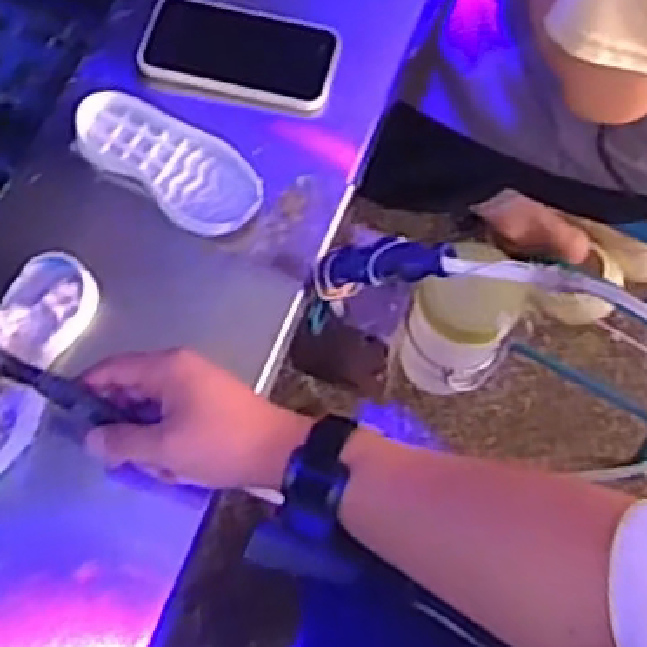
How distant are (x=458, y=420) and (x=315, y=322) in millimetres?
764

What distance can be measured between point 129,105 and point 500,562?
0.445 m

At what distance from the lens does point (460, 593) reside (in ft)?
1.850

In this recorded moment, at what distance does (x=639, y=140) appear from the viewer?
2.767 ft

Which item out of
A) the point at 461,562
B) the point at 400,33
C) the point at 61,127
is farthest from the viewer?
the point at 400,33

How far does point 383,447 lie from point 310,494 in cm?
5.4

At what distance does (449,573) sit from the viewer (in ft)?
1.854

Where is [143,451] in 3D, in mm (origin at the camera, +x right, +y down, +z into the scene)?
(-111, 78, 601)

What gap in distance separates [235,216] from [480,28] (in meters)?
0.373

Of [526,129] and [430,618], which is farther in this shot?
[526,129]

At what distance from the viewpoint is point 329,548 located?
1.970 feet

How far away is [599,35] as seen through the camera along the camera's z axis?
661 millimetres

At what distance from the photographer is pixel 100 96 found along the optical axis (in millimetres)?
758

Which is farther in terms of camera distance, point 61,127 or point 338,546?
point 61,127

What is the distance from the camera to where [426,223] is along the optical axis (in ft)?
4.598

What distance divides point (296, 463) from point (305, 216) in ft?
0.709

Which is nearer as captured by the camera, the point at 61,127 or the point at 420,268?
the point at 420,268

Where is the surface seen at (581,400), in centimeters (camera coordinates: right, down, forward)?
(37.7, 11.2, 147.6)

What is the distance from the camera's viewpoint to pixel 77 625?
0.636 m

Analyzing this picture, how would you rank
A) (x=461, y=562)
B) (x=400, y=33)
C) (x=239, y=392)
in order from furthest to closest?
(x=400, y=33) → (x=239, y=392) → (x=461, y=562)

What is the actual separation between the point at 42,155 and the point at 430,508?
409 millimetres

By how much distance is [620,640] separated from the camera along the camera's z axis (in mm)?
503

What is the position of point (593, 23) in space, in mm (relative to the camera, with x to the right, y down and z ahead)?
(179, -200, 653)
